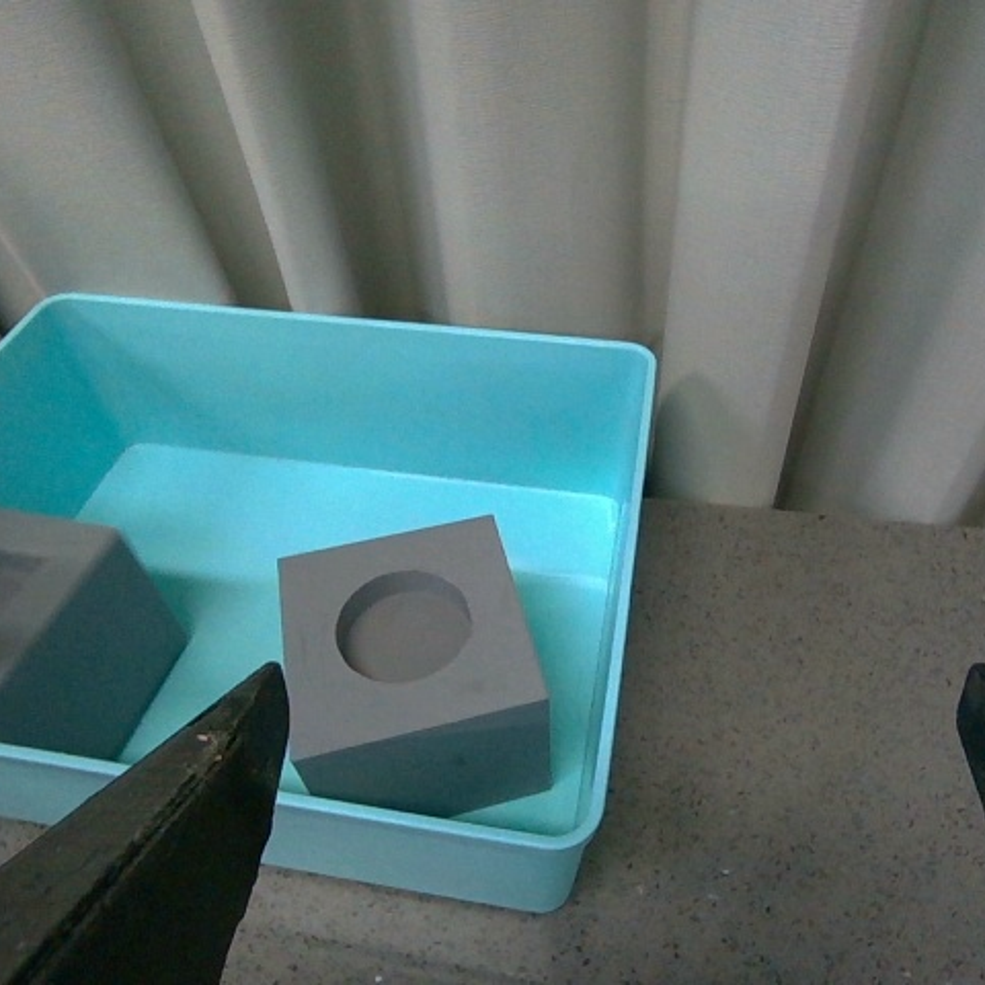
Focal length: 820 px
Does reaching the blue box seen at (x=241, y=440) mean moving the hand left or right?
left

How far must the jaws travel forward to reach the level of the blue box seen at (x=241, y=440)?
35.4cm

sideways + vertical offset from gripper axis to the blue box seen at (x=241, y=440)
18.4cm left; 13.7cm down

